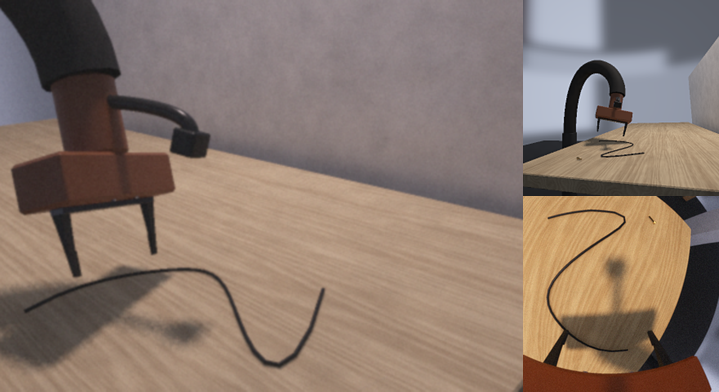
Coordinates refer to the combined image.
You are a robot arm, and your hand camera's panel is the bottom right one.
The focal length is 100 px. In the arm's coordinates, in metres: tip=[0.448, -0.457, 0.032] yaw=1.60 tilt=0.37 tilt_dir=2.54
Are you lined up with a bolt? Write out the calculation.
Bolt: pixel (652, 220)
Where the gripper would land: (602, 320)
Offset right in the image ≈ 0.100 m
Offset up in the image ≈ 0.196 m
Image right, in the arm's axes = (cos(yaw), sin(yaw)) = (cos(1.60), sin(1.60)) = (-0.029, 1.000)
Image up, in the arm's axes = (-sin(yaw), cos(yaw)) = (-1.000, -0.029)
Move = offset right × image right + offset up × image up = 0.100 × (-0.029, 1.000) + 0.196 × (-1.000, -0.029) = (-0.199, 0.094) m
Target = tip + move = (0.448, -0.457) + (-0.199, 0.094) = (0.249, -0.363) m
Length of the move = √((-0.199)² + 0.094²) = 0.220 m
Lined up (within 0.02 m)? 0.220 ≥ 0.02, so no
